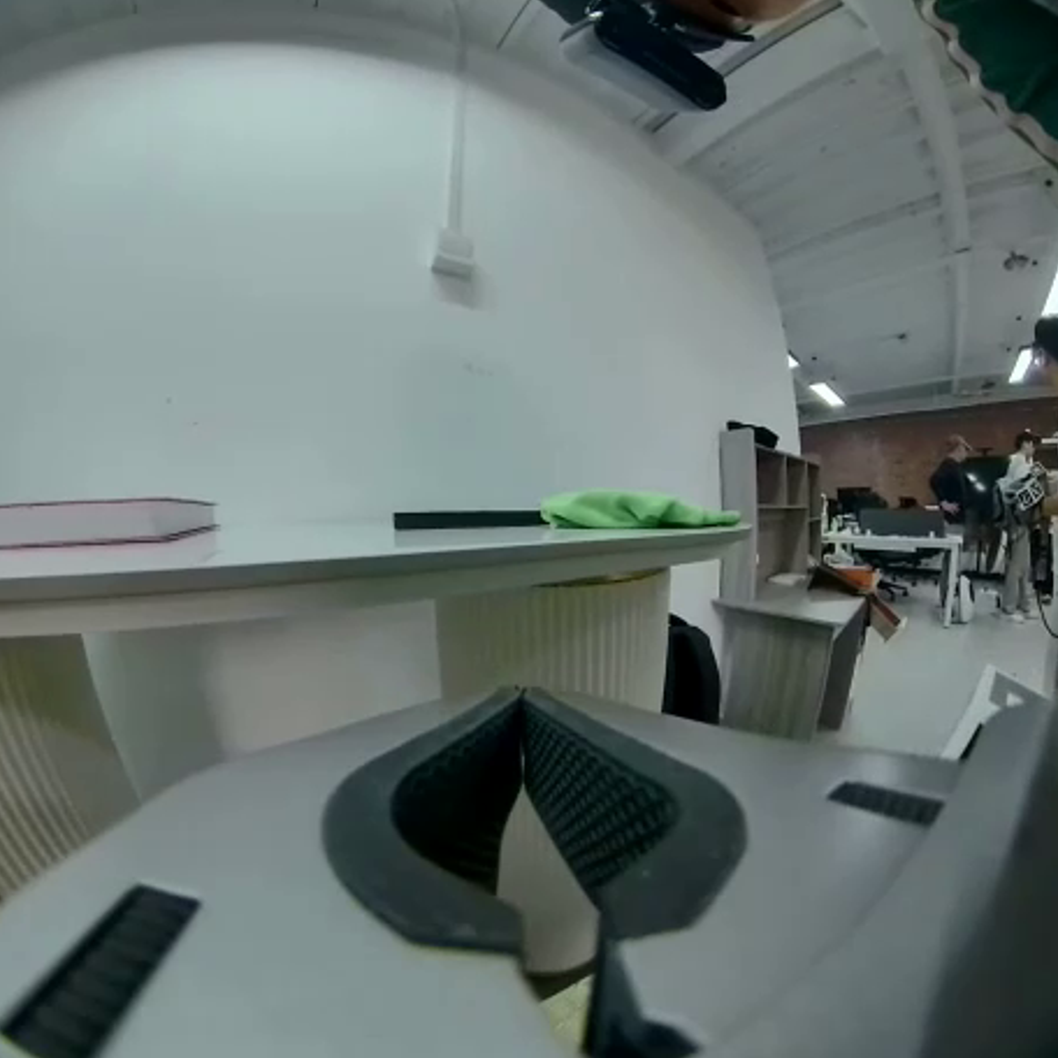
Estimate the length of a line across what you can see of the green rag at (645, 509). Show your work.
True span ≈ 14.0 cm
Edge pixels: (541, 509), (706, 509)
Span in the image = 706 - 541 = 165 px
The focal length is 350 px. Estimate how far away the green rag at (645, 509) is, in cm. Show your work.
Depth = focal length × true span / span in the image = 350 × 14.0 / 165 = 29.7 cm
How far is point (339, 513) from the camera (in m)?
0.564
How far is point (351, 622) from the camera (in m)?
0.578
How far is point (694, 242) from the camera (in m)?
1.085
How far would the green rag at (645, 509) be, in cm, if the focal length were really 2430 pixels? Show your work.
Depth = focal length × true span / span in the image = 2430 × 14.0 / 165 = 206.2 cm
